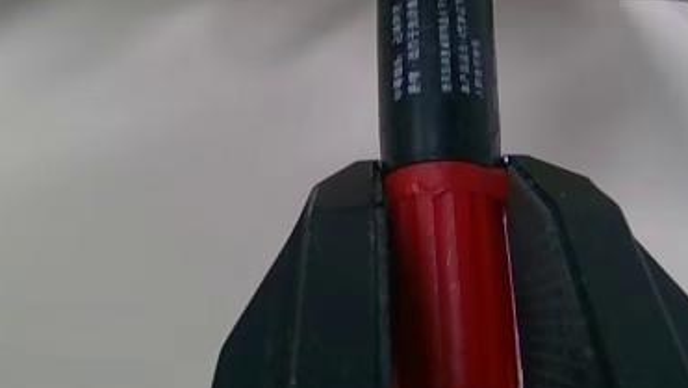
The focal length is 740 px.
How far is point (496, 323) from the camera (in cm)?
8.3
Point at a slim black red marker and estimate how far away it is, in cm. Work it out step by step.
Location: (438, 80)
Edges: (380, 82), (493, 77)
Size in pixels = sqrt((493 - 380)**2 + (82 - 77)**2) = 113 px
Real size ~ 1.5 cm
Distance = focal length * real size / size in pixels = 740 * 1.5 / 113 = 9.8 cm
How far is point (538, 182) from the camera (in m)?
0.086
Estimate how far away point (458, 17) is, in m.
0.099
